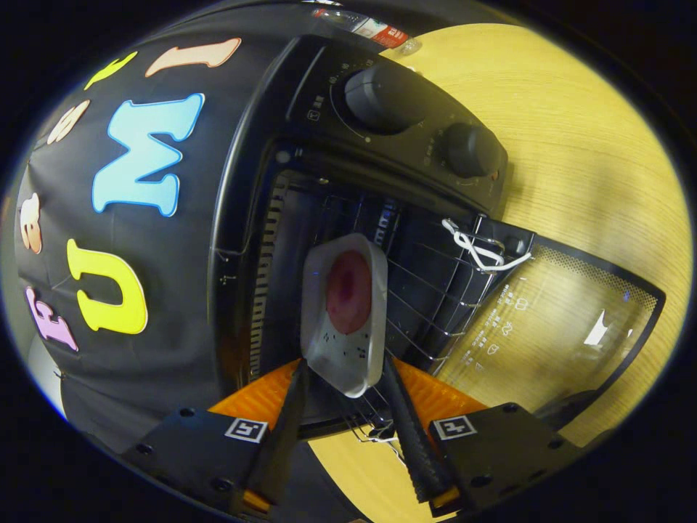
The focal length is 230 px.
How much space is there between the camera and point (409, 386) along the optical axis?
0.342 feet

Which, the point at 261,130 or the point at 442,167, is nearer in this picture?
the point at 261,130

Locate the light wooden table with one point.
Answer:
(589,145)

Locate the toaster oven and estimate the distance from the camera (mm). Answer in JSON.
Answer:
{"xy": [379, 196], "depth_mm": 111}

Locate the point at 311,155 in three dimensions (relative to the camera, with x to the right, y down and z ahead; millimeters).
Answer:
(-15, -48, 83)

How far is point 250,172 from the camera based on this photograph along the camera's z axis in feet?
0.244

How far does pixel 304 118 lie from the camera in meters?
0.072

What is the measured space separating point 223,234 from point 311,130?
2.23 inches

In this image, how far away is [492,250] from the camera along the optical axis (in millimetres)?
118

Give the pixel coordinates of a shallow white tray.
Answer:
(346,312)

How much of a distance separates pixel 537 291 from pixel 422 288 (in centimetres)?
10.1

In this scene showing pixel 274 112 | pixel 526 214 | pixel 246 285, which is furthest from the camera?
pixel 526 214

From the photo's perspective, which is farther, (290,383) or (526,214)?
(526,214)

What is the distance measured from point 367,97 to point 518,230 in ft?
0.397

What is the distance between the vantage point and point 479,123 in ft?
0.358

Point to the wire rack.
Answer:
(430, 290)

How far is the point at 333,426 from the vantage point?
7.83 inches

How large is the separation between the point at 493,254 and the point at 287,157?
11.8 centimetres

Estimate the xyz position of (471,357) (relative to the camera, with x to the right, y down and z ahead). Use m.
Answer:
(0.110, 0.098, 0.170)

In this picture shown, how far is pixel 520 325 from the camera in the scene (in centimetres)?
13.8

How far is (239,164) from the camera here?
71 millimetres
